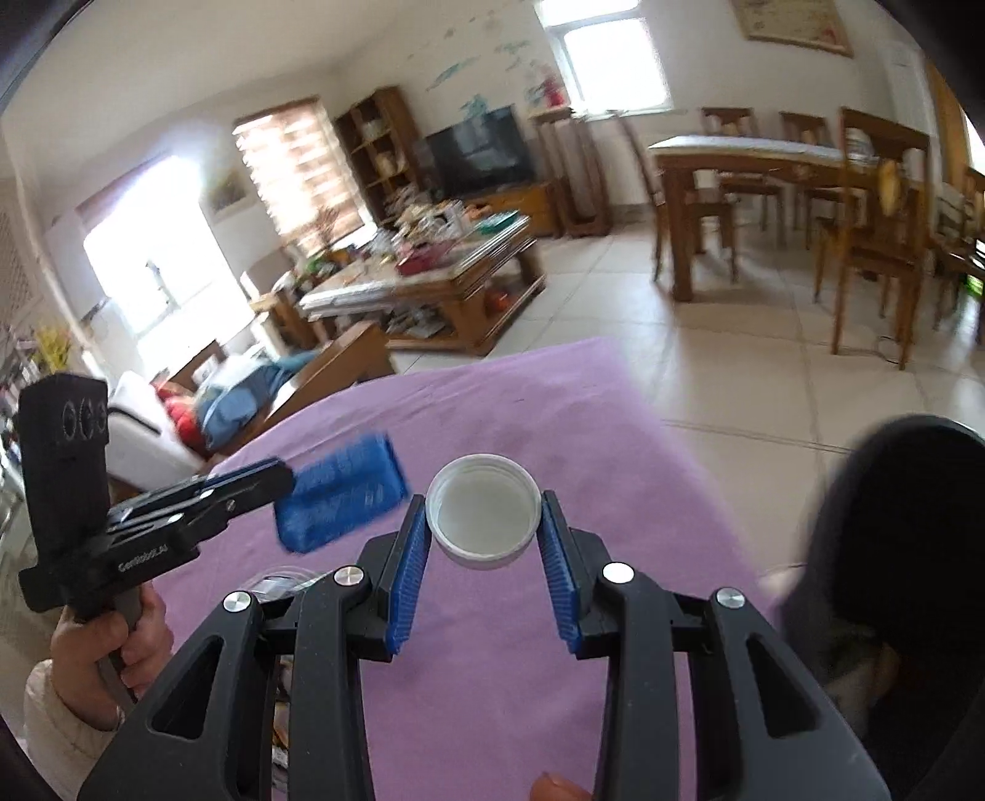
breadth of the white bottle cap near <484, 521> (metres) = 0.033
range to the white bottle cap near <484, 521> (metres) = 0.108
